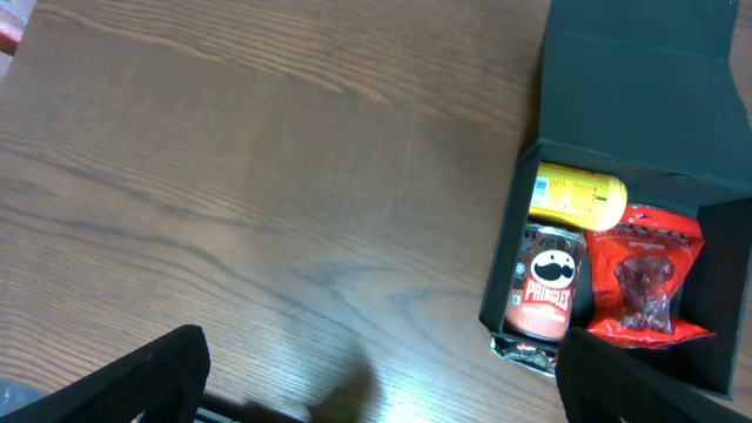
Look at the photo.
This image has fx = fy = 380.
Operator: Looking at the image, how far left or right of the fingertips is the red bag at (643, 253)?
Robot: From here, 25.7 centimetres right.
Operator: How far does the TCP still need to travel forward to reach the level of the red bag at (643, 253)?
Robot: That'd be 24.0 centimetres.
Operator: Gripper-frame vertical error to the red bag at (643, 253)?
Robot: It's 12.5 centimetres down in the gripper's frame.
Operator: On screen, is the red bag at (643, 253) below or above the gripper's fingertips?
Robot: The red bag at (643, 253) appears above the gripper's fingertips in the picture.
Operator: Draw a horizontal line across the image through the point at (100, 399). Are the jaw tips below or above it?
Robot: The jaw tips appear above the point at (100, 399) in the image.
